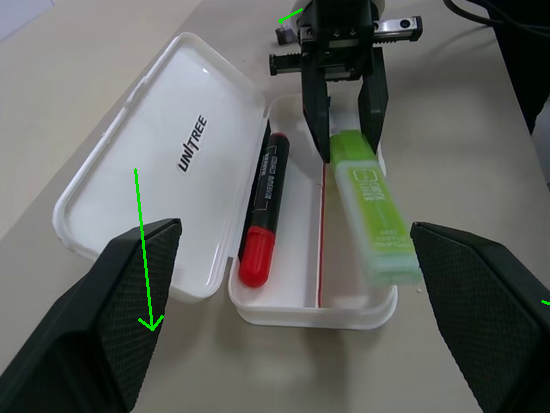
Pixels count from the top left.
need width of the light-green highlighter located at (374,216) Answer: 0.024 m
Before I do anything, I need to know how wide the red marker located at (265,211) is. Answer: 0.016 m
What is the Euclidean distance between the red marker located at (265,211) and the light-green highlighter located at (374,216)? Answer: 0.076 m
